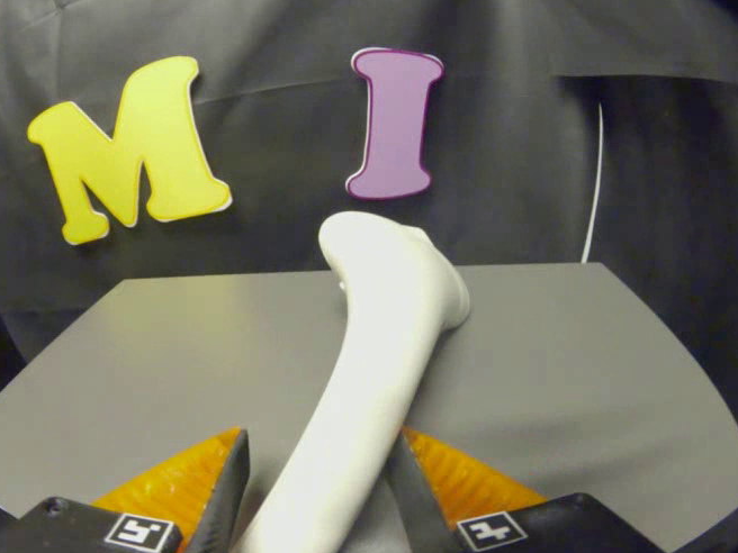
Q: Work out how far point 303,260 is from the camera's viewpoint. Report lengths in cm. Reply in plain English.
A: In camera coordinates, point 303,260 has a depth of 60.9 centimeters.
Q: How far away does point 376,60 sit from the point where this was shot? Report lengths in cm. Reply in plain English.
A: The z-distance from the camera to point 376,60 is 45.2 centimeters.
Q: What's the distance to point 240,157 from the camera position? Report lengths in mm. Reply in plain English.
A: In camera coordinates, point 240,157 has a depth of 505 millimeters.
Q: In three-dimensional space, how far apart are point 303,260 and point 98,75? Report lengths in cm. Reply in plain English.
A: The estimated distance from point 98,75 to point 303,260 is 54.3 centimeters.
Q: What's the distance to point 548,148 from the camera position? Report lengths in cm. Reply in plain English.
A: Point 548,148 sits 49.8 centimeters from the camera.
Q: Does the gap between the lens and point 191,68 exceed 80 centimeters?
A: No
